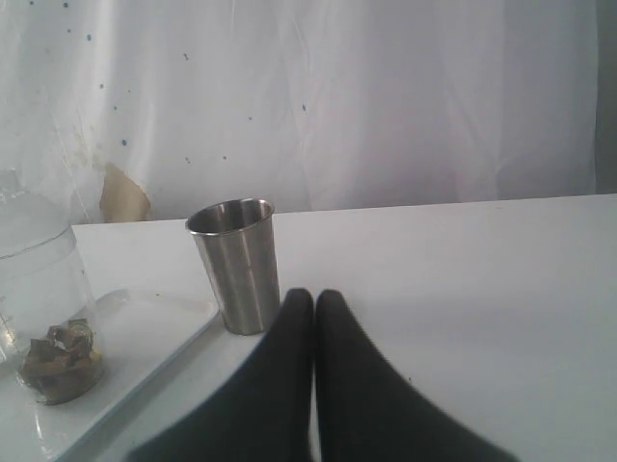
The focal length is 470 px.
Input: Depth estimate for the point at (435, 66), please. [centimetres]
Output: 63.3 cm
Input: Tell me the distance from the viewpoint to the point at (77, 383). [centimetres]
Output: 35.8 cm
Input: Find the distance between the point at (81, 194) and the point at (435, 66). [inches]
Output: 25.7 in
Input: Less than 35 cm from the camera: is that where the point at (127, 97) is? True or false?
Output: false
